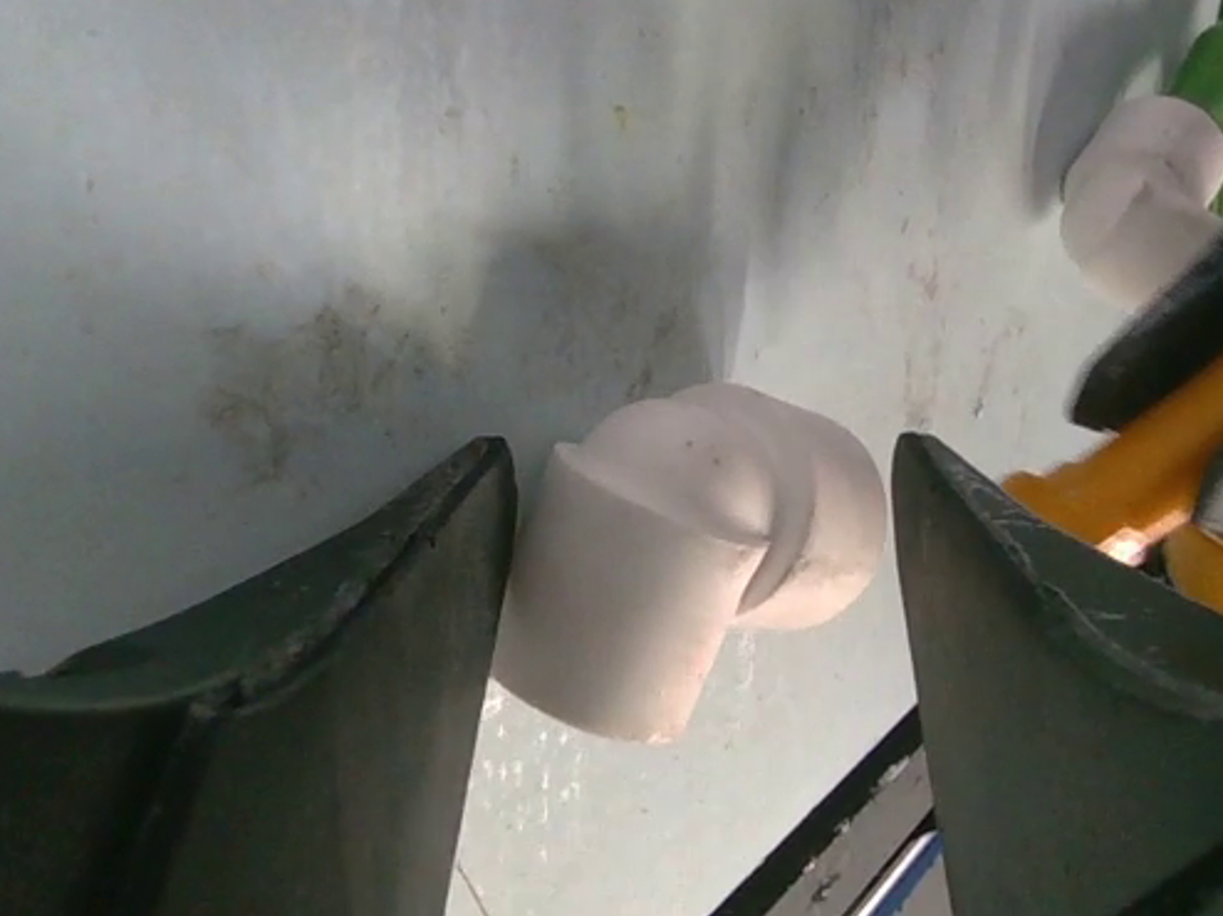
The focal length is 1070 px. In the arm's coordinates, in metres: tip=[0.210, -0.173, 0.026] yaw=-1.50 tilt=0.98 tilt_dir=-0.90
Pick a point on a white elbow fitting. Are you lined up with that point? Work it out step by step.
White elbow fitting: at (709, 521)
Spot straight below the gripper: (695, 452)
Gap right in the image ≈ -0.011 m
Gap up in the image ≈ -0.001 m
Image right, in the arm's axes = (cos(yaw), sin(yaw)) = (cos(-1.50), sin(-1.50)) = (0.071, -0.997)
Image up, in the arm's axes = (-sin(yaw), cos(yaw)) = (0.997, 0.071)
Move = gap right × image right + gap up × image up = -0.011 × (0.071, -0.997) + (-0.001) × (0.997, 0.071) = (-0.002, 0.011) m
Goal = tip + move = (0.210, -0.173) + (-0.002, 0.011) = (0.208, -0.162) m
Distance to move = √((-0.002)² + 0.011²) = 0.011 m
Lined up (within 0.02 m)? 0.011 < 0.02, so yes
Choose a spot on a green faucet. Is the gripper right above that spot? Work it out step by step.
Green faucet: at (1219, 77)
Spot straight below the gripper: (695, 452)
Gap right in the image ≈ 0.250 m
Gap up in the image ≈ 0.018 m
Image right, in the arm's axes = (cos(yaw), sin(yaw)) = (cos(-1.50), sin(-1.50)) = (0.071, -0.997)
Image up, in the arm's axes = (-sin(yaw), cos(yaw)) = (0.997, 0.071)
Move = gap right × image right + gap up × image up = 0.250 × (0.071, -0.997) + 0.018 × (0.997, 0.071) = (0.036, -0.248) m
Goal = tip + move = (0.210, -0.173) + (0.036, -0.248) = (0.246, -0.421) m
Distance to move = √(0.036² + (-0.248)²) = 0.251 m
Lined up (within 0.02 m)? 0.251 ≥ 0.02, so no
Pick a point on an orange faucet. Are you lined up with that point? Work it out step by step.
Orange faucet: at (1110, 498)
Spot straight below the gripper: (695, 452)
Gap right in the image ≈ 0.061 m
Gap up in the image ≈ -0.022 m
Image right, in the arm's axes = (cos(yaw), sin(yaw)) = (cos(-1.50), sin(-1.50)) = (0.071, -0.997)
Image up, in the arm's axes = (-sin(yaw), cos(yaw)) = (0.997, 0.071)
Move = gap right × image right + gap up × image up = 0.061 × (0.071, -0.997) + (-0.022) × (0.997, 0.071) = (-0.018, -0.062) m
Goal = tip + move = (0.210, -0.173) + (-0.018, -0.062) = (0.192, -0.235) m
Distance to move = √((-0.018)² + (-0.062)²) = 0.065 m
Lined up (within 0.02 m)? 0.065 ≥ 0.02, so no
